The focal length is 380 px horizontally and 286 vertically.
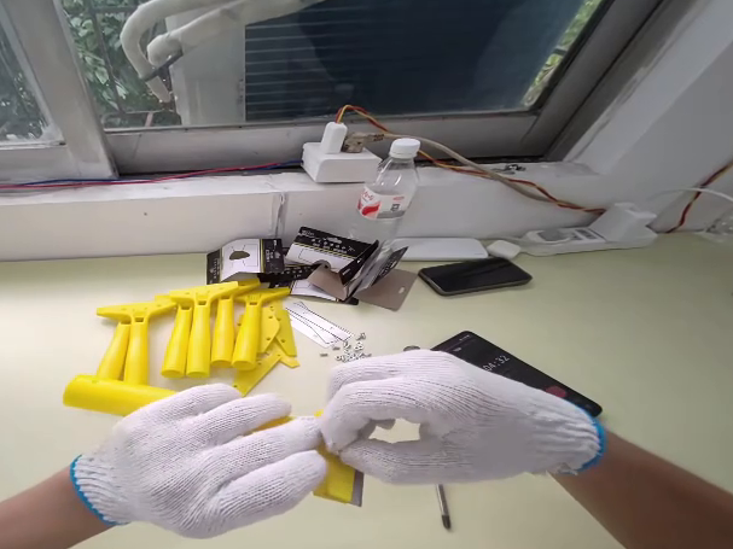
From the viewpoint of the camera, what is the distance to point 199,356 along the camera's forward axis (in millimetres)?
407

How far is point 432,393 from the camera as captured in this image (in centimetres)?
19.6

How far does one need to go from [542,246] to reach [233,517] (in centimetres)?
73.9

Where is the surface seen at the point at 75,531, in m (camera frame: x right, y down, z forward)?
(-0.174, 0.216, 0.173)

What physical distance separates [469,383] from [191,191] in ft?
1.672

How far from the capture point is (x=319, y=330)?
1.697ft

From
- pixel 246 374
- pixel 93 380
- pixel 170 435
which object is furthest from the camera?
pixel 246 374

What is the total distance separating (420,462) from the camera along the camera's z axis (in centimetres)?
19.5

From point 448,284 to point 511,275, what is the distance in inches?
4.24

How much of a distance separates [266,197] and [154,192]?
0.166 m

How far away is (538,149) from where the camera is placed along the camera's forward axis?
2.635ft

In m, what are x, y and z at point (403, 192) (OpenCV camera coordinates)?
(0.040, -0.140, 0.585)

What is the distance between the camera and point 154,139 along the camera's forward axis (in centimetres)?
55.4

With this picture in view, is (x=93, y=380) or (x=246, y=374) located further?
(x=246, y=374)

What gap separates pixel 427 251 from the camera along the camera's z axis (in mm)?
705

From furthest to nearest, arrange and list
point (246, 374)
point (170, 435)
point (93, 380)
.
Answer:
1. point (246, 374)
2. point (93, 380)
3. point (170, 435)

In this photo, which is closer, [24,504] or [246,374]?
[24,504]

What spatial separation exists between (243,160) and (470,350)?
1.621ft

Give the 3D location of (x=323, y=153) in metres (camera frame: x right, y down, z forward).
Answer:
(-0.066, -0.225, 0.593)

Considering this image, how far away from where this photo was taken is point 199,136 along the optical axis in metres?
0.576

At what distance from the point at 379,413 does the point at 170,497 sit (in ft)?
0.370

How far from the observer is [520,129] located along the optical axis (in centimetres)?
75.3
